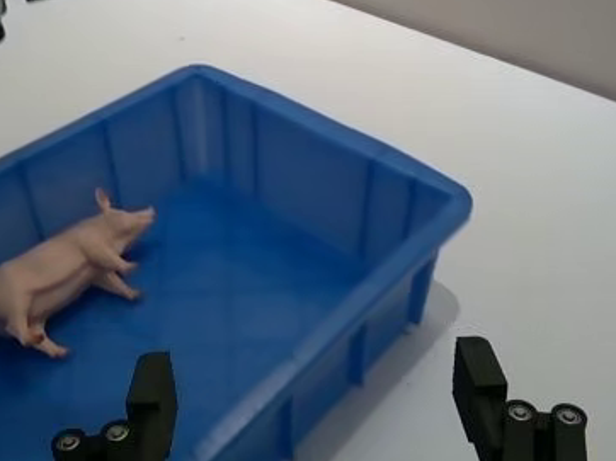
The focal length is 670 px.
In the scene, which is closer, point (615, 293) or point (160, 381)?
point (160, 381)

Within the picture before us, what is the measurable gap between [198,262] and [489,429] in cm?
22.2

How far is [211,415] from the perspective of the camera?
0.938 ft

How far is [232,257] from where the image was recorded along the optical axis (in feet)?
1.161

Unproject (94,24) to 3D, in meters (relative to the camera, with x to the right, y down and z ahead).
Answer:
(-0.178, -0.172, 0.545)

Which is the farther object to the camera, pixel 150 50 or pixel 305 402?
pixel 150 50

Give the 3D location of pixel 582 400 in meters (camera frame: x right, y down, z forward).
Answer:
(0.122, 0.075, 0.303)

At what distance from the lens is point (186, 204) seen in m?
0.380

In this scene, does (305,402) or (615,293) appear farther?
(615,293)

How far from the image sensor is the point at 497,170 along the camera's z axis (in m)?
0.423

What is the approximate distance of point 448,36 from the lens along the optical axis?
21.83 inches

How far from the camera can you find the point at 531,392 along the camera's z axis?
0.999ft

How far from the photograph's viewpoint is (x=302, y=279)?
345mm

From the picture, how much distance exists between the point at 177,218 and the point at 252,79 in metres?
0.162

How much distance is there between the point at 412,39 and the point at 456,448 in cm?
36.2

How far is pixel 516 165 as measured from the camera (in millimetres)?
427

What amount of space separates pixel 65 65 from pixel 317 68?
0.190m

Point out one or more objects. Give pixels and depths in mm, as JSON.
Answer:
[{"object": "box", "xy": [315, 121], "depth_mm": 331}]
